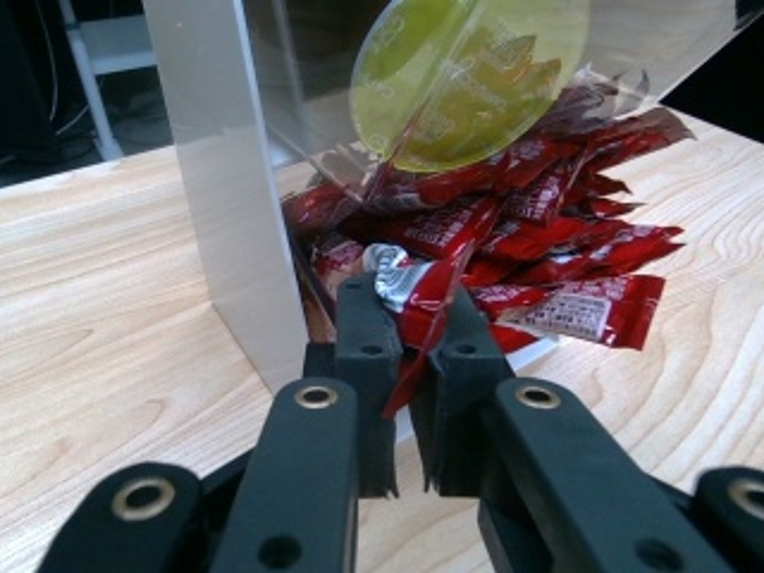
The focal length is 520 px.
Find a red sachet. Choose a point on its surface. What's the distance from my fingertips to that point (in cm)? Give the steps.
Where the fingertips would meet: pixel (388, 321), depth ≈ 11.4 cm
Red sachet: pixel (440, 232), depth ≈ 14.4 cm
Ahead = object depth - fingertip depth = 14.4 - 11.4 = 3.0 cm
Right of the fingertips ≈ 1.7 cm
Down from the fingertips ≈ -2.3 cm
Distance = sqrt(ahead^2 + right^2 + down^2) = sqrt(3.0^2 + 1.7^2 + (-2.3)^2) = 4.1 cm
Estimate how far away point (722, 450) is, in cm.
22.2
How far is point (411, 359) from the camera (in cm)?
8.9
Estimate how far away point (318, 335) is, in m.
0.174
